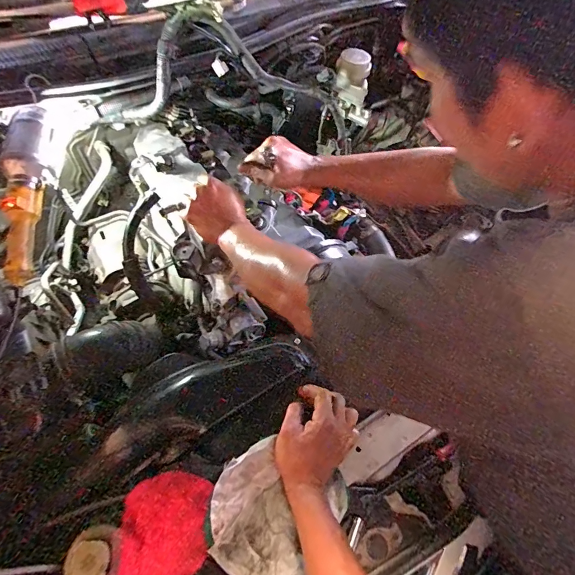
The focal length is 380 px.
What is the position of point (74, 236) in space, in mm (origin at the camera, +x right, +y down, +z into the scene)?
(-547, -132, 980)

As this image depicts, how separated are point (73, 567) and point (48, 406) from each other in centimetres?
18.9

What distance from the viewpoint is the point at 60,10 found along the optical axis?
0.72 m

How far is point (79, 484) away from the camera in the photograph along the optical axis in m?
0.52

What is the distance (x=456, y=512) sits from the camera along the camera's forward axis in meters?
0.54

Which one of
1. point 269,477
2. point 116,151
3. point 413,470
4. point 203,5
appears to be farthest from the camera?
point 116,151

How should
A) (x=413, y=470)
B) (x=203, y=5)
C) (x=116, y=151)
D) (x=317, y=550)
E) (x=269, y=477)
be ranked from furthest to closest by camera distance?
(x=116, y=151) > (x=203, y=5) > (x=413, y=470) > (x=269, y=477) > (x=317, y=550)

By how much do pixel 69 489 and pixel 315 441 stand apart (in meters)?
0.33

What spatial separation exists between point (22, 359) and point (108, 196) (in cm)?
62.5

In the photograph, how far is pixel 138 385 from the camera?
1.905 ft

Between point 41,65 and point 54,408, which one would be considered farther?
point 41,65

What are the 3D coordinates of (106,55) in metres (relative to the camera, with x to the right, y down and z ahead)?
(-0.346, -0.445, 0.710)

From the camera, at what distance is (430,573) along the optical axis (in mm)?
549

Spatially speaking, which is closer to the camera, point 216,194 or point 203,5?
point 216,194

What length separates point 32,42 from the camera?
0.67 m

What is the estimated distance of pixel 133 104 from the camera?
2.408ft

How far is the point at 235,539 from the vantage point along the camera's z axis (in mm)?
474

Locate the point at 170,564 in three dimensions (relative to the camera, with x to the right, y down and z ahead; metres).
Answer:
(-0.136, 0.322, 0.465)

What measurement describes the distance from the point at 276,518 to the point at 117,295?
49.2 centimetres

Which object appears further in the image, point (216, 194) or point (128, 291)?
point (128, 291)

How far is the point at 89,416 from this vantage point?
0.55 metres

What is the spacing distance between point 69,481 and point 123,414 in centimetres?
9.8

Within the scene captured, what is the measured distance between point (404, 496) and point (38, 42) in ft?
3.21
